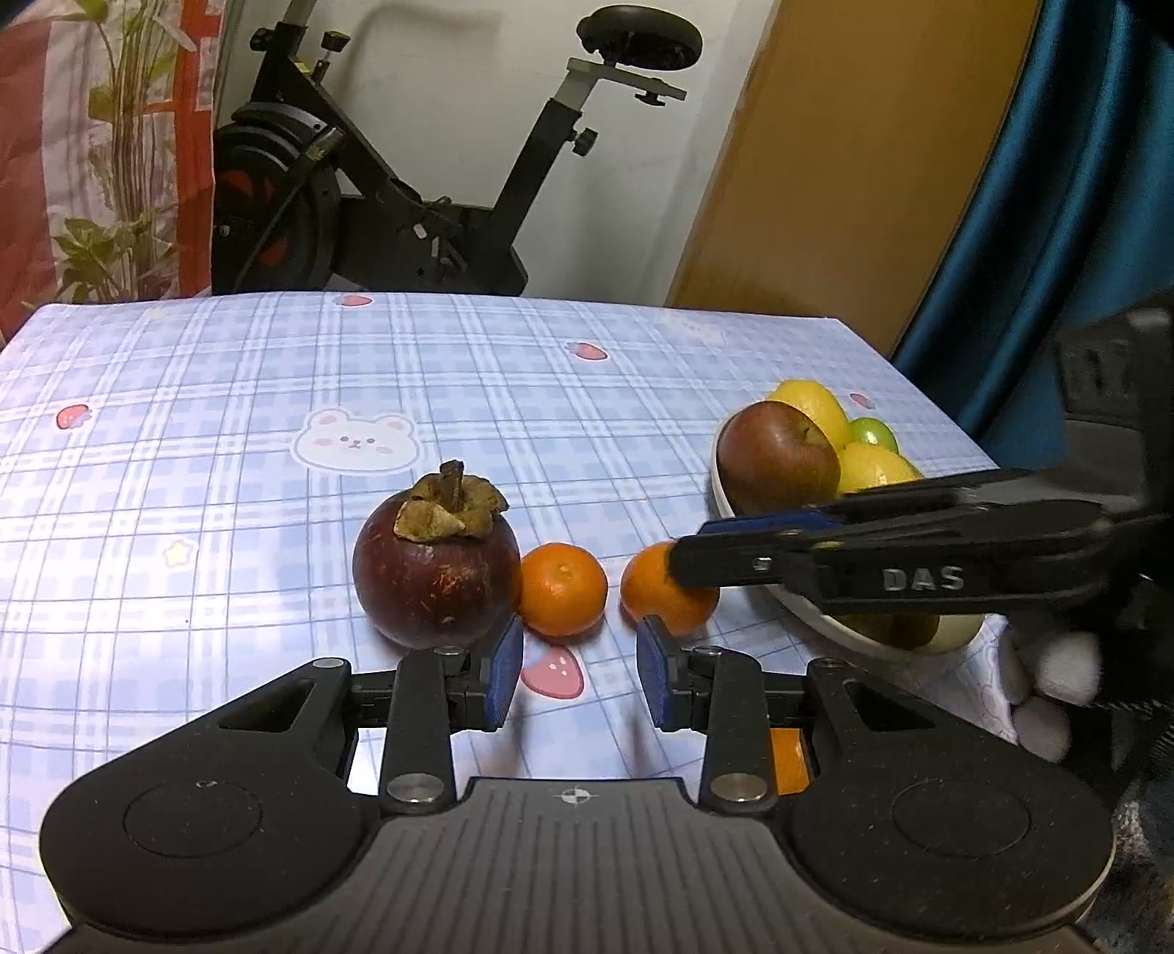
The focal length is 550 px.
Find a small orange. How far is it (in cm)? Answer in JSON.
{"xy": [564, 581], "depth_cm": 19.3}
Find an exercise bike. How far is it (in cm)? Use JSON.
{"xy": [287, 230], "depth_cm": 91.5}
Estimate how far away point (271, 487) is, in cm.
22.9
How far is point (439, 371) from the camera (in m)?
0.325
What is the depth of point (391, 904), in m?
0.040
